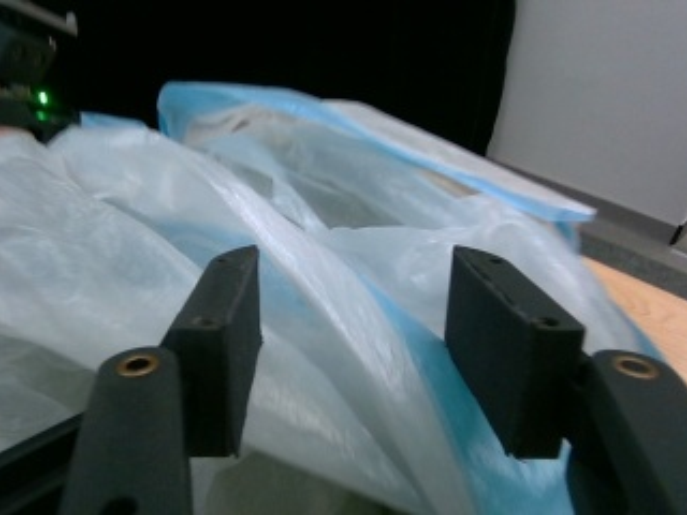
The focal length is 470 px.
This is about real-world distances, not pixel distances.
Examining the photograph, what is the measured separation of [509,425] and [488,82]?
181.4 cm

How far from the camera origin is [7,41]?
238mm

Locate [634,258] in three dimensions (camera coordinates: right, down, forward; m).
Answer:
(0.949, 0.004, 1.582)

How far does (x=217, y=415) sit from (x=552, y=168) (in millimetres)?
1988

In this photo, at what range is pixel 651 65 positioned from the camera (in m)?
1.507

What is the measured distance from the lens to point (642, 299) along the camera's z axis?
45.4cm

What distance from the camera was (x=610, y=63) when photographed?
1575mm

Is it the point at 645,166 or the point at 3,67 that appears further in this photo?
the point at 645,166

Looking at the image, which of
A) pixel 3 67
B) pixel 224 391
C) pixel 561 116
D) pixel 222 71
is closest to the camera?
pixel 224 391

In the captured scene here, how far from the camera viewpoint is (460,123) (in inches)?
66.56

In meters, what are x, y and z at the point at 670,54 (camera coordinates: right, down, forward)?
(0.986, -0.614, 1.465)

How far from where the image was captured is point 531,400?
7.5 centimetres

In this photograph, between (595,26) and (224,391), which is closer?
(224,391)

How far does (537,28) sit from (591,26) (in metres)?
0.176

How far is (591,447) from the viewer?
0.067m

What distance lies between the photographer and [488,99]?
176.3cm

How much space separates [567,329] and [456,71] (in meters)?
1.678

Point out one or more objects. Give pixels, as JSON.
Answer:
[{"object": "bag", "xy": [22, 245]}]
